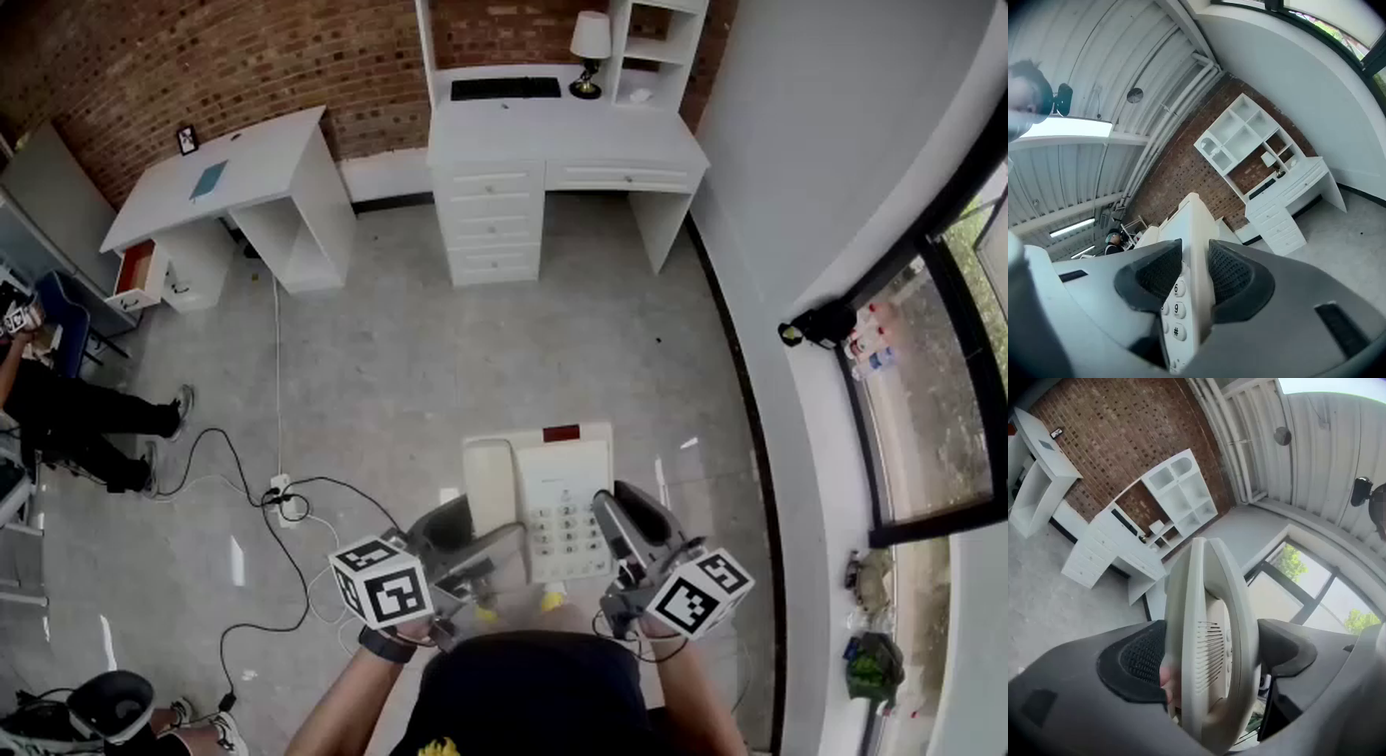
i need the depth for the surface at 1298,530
approximately 1195 mm
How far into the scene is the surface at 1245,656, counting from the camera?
approximately 52 mm
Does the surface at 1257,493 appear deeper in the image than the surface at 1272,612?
yes
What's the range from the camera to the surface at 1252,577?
approximately 1463 mm
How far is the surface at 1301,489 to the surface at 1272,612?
approximately 1735 mm
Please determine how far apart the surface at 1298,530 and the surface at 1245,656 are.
approximately 1915 mm
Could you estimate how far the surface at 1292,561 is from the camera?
approximately 1293 mm
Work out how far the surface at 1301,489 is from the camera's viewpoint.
approximately 957 mm
